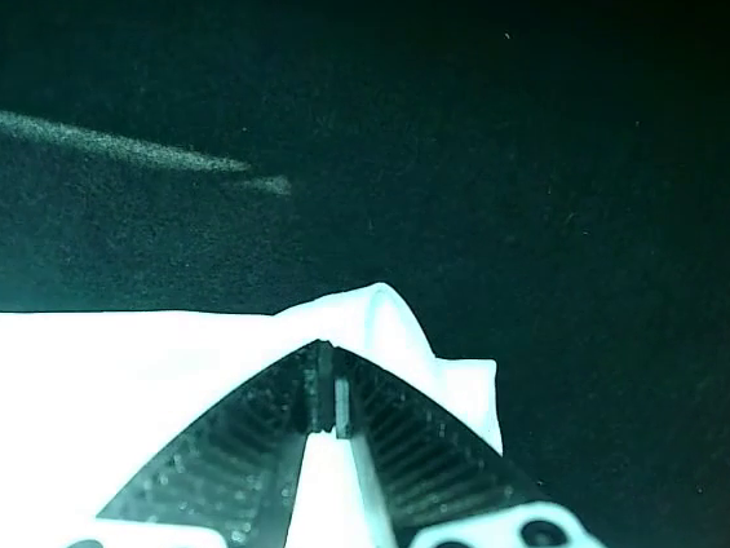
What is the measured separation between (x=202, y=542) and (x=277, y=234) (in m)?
0.134

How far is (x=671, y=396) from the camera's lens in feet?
0.635

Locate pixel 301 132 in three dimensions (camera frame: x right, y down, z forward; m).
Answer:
(-0.022, -0.048, 0.199)

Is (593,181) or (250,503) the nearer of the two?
(250,503)

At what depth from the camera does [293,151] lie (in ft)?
0.653

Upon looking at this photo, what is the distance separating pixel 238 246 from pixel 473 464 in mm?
128

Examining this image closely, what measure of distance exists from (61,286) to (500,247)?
0.150m

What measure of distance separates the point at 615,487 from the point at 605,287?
65 millimetres

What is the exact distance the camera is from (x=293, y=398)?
0.113 metres

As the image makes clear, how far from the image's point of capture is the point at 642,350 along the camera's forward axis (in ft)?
0.637

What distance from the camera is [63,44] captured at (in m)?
0.202

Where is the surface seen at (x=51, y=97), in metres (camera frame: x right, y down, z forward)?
(-0.109, -0.061, 0.202)

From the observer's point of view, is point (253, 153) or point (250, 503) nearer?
point (250, 503)

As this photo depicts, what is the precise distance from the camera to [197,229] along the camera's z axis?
0.200m

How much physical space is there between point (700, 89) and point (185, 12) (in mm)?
175

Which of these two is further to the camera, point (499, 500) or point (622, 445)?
point (622, 445)

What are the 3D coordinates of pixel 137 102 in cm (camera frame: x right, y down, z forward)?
(-7.8, -5.9, 20.1)

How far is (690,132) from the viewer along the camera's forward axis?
194 millimetres

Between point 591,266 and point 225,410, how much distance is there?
0.444 feet

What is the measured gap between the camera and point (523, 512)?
80 millimetres

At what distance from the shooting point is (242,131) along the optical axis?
0.200 m
